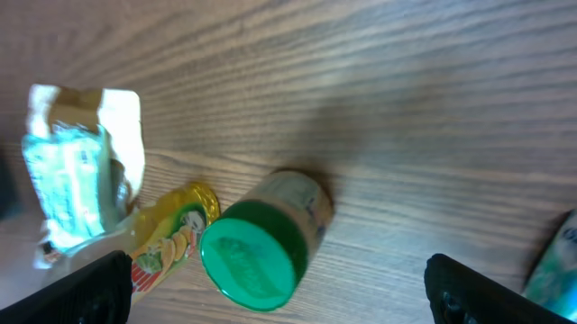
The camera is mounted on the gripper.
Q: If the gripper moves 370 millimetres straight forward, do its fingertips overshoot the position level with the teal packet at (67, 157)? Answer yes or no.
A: yes
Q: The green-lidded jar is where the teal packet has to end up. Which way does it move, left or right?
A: right
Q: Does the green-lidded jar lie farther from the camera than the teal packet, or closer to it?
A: closer
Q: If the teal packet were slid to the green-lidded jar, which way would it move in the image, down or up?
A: down
